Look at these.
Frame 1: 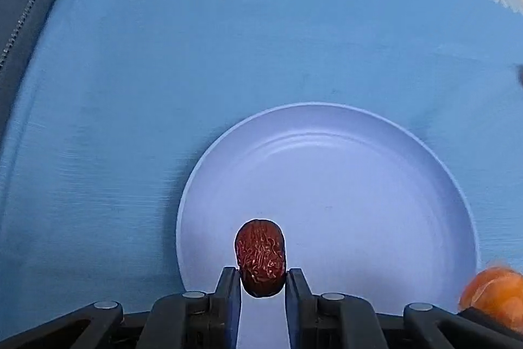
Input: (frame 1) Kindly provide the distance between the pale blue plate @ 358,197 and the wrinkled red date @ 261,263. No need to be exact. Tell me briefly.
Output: About 147 mm apart.
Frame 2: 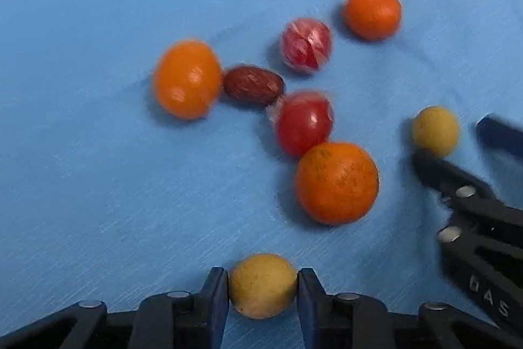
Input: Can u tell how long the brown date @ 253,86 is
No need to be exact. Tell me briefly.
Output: Estimated 32 mm.
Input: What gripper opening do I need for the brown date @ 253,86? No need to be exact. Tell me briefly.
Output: Looks like 20 mm.
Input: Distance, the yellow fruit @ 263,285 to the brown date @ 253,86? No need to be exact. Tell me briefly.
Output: Somewhere around 103 mm.
